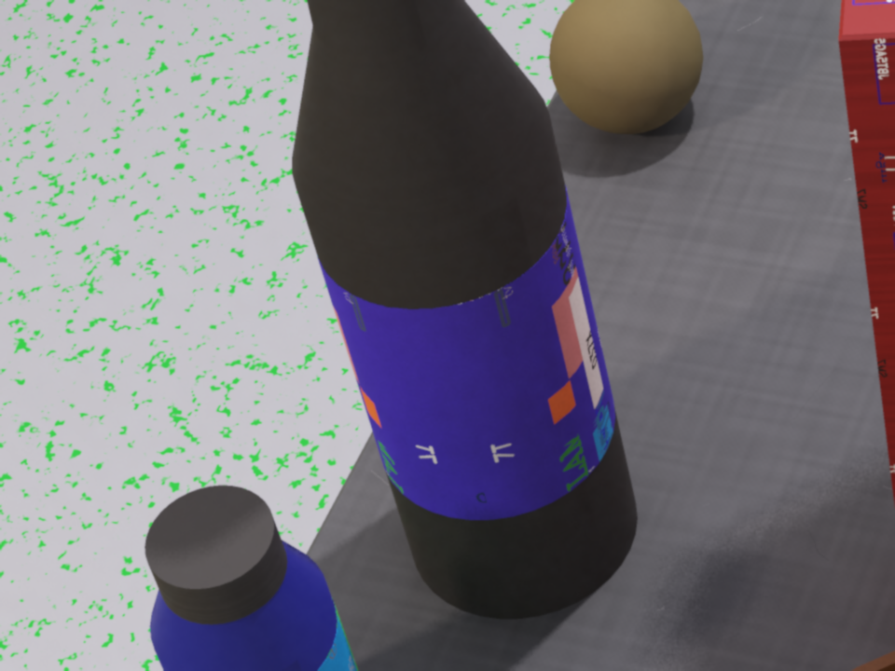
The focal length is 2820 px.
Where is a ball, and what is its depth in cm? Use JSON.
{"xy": [626, 62], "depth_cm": 80.2}
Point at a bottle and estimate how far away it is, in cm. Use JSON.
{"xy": [238, 591], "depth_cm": 62.8}
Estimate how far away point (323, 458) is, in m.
1.625
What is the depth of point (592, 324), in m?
0.677
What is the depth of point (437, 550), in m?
0.708
